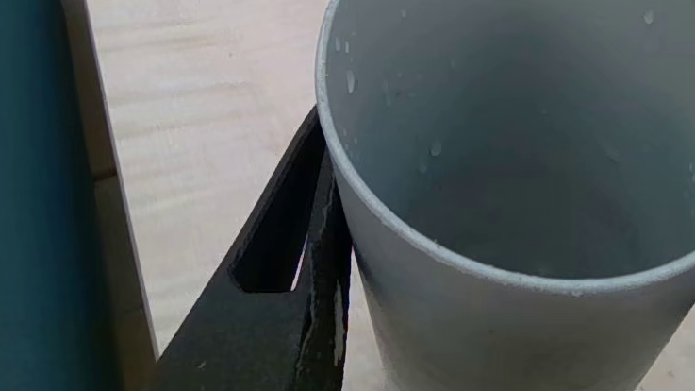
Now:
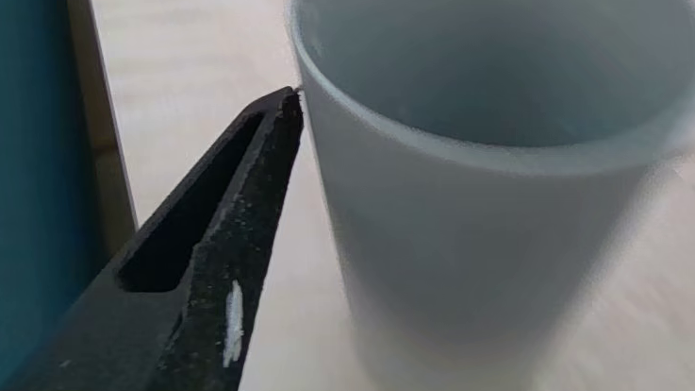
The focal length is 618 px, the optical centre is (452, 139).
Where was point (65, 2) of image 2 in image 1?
[65, 27]
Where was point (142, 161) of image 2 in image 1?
[145, 200]
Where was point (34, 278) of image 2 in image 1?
[30, 315]
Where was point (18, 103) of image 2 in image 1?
[16, 131]
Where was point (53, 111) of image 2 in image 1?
[51, 139]
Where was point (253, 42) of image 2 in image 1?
[263, 68]
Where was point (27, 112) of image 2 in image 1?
[25, 141]
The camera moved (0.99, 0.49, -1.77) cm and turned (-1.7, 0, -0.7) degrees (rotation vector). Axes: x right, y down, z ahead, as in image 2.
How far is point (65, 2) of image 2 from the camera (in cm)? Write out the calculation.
Same point in image 1: (65, 27)
Lens distortion: small
With the camera's turn undone = (65, 27) rotated by (1.7, 0, 0.7) degrees = (64, 3)
Shift in x = 64 - 65 = -1 px, too small to triangulate
Depth: about 79.2 cm
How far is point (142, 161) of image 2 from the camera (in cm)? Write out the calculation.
Same point in image 1: (145, 200)
Lens distortion: small
With the camera's turn undone = (145, 200) rotated by (1.7, 0, 0.7) degrees = (145, 178)
Shift in y = 178 - 161 = 17 px
Pixels from centre = 178 - 139 = 39 px
Depth = (focal length * move down - pixels from centre * move ahead) / shift = (618 * 0.49 - 39 * (-1.77)) / 17 = (302.82 - (-69.03)) / 17 = 371.85 / 17 = 21.9 cm
